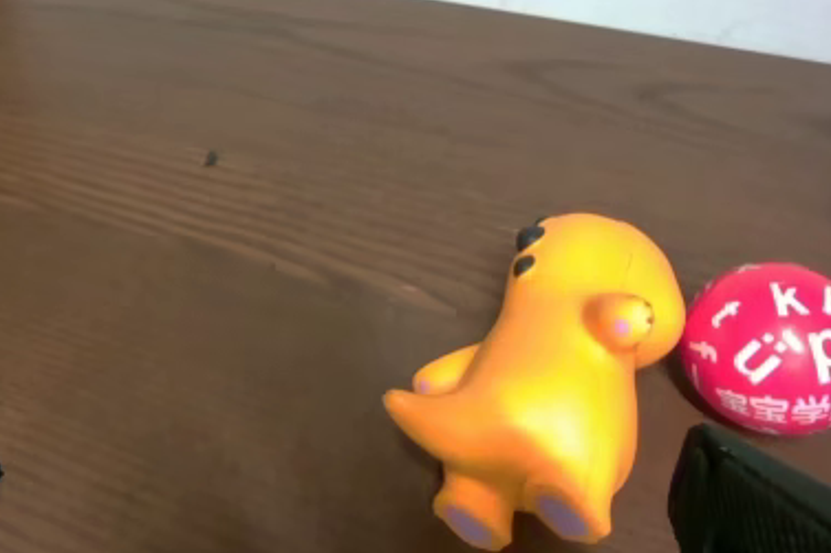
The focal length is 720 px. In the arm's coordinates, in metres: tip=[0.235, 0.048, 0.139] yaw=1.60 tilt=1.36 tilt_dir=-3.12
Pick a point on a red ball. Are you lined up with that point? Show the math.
Red ball: pixel (779, 340)
Where the gripper would land if lowered vertically: below the picture
Error right in the picture ≈ 0.162 m
Error up in the picture ≈ 0.111 m
Picture right, in the arm's axes = (cos(yaw), sin(yaw)) = (cos(1.60), sin(1.60)) = (-0.029, 1.000)
Picture up, in the arm's axes = (-sin(yaw), cos(yaw)) = (-1.000, -0.029)
Move = error right × picture right + error up × picture up = 0.162 × (-0.029, 1.000) + 0.111 × (-1.000, -0.029) = (-0.116, 0.159) m
New position = tip + move = (0.235, 0.048) + (-0.116, 0.159) = (0.119, 0.207) m
Distance to move = √((-0.116)² + 0.159²) = 0.197 m
Lined up (within 0.02 m)? 0.197 ≥ 0.02, so no
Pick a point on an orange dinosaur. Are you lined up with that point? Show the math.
Orange dinosaur: pixel (519, 410)
Where the gripper would land if lowered vertically: below the picture
Error right in the picture ≈ 0.062 m
Error up in the picture ≈ 0.075 m
Picture right, in the arm's axes = (cos(yaw), sin(yaw)) = (cos(1.60), sin(1.60)) = (-0.029, 1.000)
Picture up, in the arm's axes = (-sin(yaw), cos(yaw)) = (-1.000, -0.029)
Move = error right × picture right + error up × picture up = 0.062 × (-0.029, 1.000) + 0.075 × (-1.000, -0.029) = (-0.077, 0.060) m
New position = tip + move = (0.235, 0.048) + (-0.077, 0.060) = (0.158, 0.108) m
Distance to move = √((-0.077)² + 0.060²) = 0.098 m
Lined up (within 0.02 m)? 0.098 ≥ 0.02, so no
